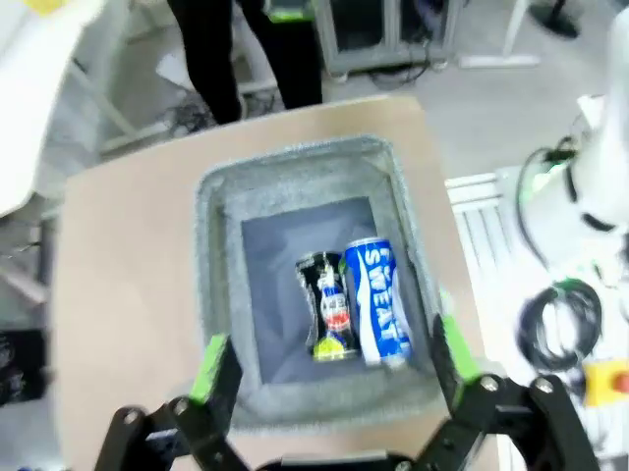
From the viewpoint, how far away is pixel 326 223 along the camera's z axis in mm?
421

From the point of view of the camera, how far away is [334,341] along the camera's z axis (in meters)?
0.334

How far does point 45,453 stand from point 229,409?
1890mm

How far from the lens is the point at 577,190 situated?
35.5 centimetres

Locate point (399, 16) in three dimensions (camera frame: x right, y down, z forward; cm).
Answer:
(34.7, -92.3, 123.1)

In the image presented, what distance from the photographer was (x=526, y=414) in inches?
3.43

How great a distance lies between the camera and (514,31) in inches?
52.06

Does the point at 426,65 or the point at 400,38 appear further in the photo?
the point at 426,65

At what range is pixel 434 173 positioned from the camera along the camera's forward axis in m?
0.431

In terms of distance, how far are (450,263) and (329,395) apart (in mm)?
202

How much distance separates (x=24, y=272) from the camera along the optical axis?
4.523ft

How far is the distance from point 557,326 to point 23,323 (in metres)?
2.126

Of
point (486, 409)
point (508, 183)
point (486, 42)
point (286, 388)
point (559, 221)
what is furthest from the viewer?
point (486, 42)

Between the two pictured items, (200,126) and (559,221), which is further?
(200,126)

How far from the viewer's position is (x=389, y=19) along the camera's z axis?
121.0 centimetres

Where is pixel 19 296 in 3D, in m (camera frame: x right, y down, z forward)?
(-1.579, 0.298, 1.416)

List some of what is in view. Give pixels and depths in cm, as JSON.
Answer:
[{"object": "basket", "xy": [211, 255], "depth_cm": 37.8}, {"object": "blue can", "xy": [378, 299], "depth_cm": 34.5}, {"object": "crushed can", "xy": [329, 305], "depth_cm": 34.8}]

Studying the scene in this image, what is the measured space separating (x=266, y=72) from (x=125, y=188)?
1235 millimetres
